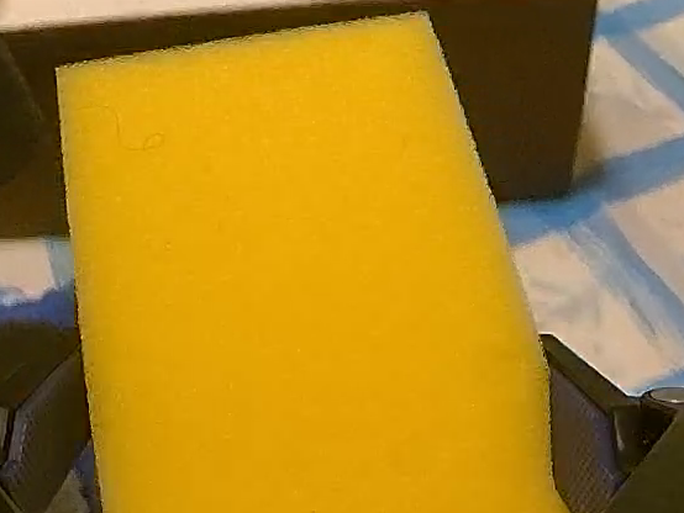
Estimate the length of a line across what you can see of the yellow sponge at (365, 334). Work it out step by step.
Actual size ≈ 6.1 cm
Opposite edges: (87, 378), (526, 309)
Apparent size = √((526 - 87)² + (378 - 309)²) = 444 px
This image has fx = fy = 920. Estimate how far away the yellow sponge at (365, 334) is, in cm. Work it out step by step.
Depth = focal length × actual size / apparent size = 920 × 6.1 / 444 = 12.6 cm
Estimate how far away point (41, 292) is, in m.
0.41
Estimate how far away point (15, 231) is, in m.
0.43
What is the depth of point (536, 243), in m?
0.41
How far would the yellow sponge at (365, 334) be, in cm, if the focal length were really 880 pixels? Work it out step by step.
Depth = focal length × actual size / apparent size = 880 × 6.1 / 444 = 12.1 cm
